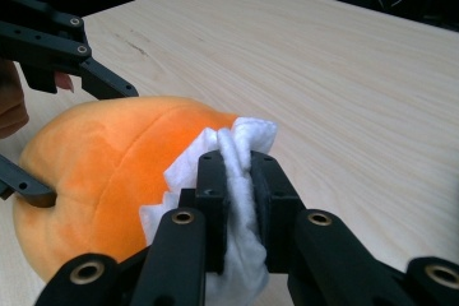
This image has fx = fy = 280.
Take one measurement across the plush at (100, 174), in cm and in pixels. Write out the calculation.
True span ≈ 9.1 cm
Edges: (34, 268), (156, 97)
Span in the image = √((156 - 34)² + (268 - 97)²) = 210 px
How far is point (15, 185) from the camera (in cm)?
12.8
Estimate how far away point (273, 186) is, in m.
0.078
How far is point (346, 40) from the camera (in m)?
0.376
